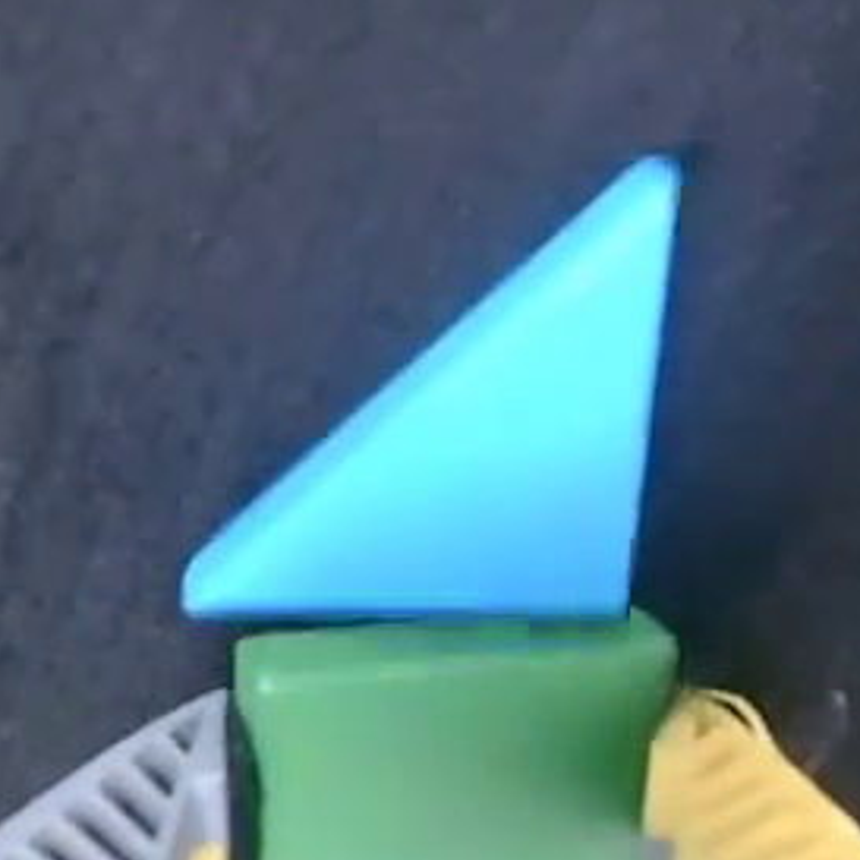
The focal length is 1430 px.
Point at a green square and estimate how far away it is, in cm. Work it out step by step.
Pixel: (452, 767)
Edges: (260, 840), (638, 826)
Apparent span = sqrt((638 - 260)^2 + (840 - 826)^2) = 378 px
Actual span ≈ 3.0 cm
Distance from the camera = focal length * actual span / apparent span = 1430 * 3.0 / 378 = 11.3 cm
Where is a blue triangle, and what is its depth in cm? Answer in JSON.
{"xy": [480, 493], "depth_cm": 10.3}
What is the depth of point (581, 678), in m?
0.11
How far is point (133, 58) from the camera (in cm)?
9.1
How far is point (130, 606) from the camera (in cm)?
10.7
